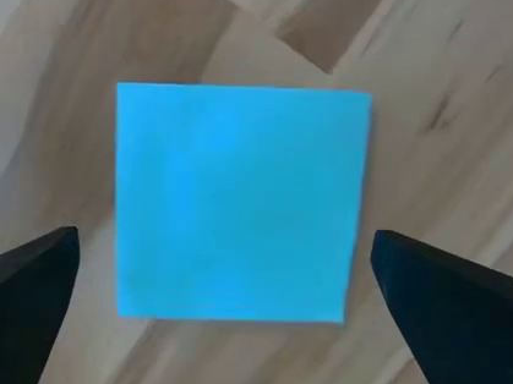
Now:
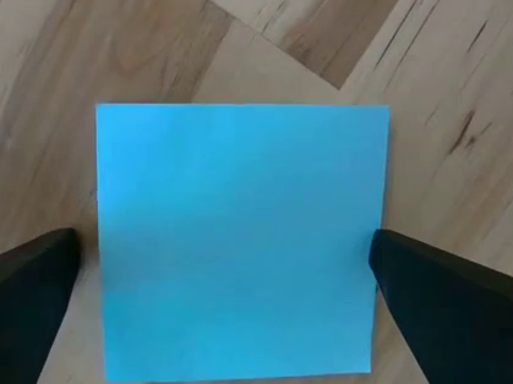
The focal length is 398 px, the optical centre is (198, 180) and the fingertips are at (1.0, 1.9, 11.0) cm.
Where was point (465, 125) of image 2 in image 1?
[440, 111]
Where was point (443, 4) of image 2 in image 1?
out of view
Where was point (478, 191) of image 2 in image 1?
[448, 170]
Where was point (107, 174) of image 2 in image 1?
[125, 145]
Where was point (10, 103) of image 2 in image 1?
[43, 77]
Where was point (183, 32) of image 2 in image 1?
[193, 19]
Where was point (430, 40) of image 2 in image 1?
[411, 34]
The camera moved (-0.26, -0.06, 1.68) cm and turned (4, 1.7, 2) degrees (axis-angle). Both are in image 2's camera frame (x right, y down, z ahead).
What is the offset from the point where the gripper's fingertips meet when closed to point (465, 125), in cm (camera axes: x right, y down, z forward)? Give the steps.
In image 1: (440, 111)
Lens distortion: small
Without the rotation = (440, 111) rotated by (-4, -1.7, -2) degrees = (420, 132)
Shift in x = 420 - 465 = -45 px
Pixels from centre = 420 - 198 = 222 px
Depth = (focal length × move right - pixels from centre × move ahead) / shift = (398 × (-0.26) - 222 × 1.68) / (-45) = (-103.48 - 372.96) / (-45) = -476.44 / (-45) = 10.6 cm
Right of the camera = (x - centre x) × depth / focal length = (465 - 198) × 10.6 / 398 = 7.1 cm
Down from the camera = (y - centre y) × depth / focal length = (125 - 180) × 10.6 / 398 = -1.5 cm
From the fingertips = (right, down, depth) - fingertips = (7.1, -1.5, 10.6) - (1.0, 1.9, 11.0) = (6.1, -3.4, -0.4) cm
Between the fingers? no
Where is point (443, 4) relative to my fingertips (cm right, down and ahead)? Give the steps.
In image 1: out of view, so can't triangulate
Estimated depth ≈ 9.9 cm
Right of the camera = (x - centre x) × depth / focal length = (443 - 198) × 9.9 / 398 = 6.1 cm
Down from the camera = (y - centre y) × depth / focal length = (4 - 180) × 9.9 / 398 = -4.4 cm
From the fingertips = (right, down, depth) - fingertips = (6.1, -4.4, 9.9) - (1.0, 1.9, 11.0) = (5.1, -6.3, -1.1) cm
Between the fingers? no
